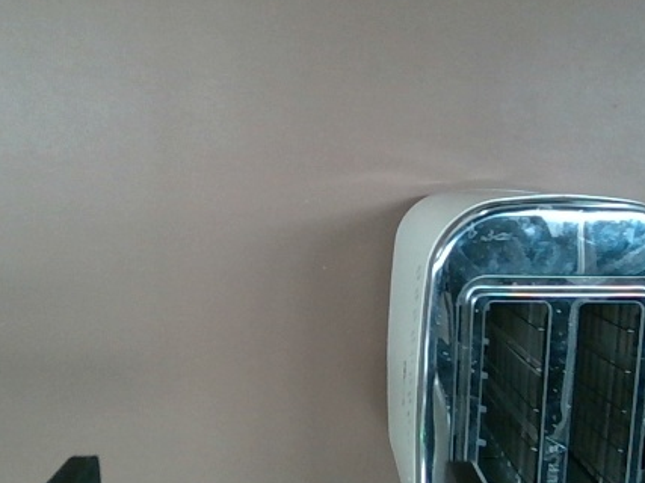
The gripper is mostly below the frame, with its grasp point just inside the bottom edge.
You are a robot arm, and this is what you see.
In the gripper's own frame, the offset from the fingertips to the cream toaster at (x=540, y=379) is 5.6 inches right, 1.2 inches down and 6.8 inches forward.
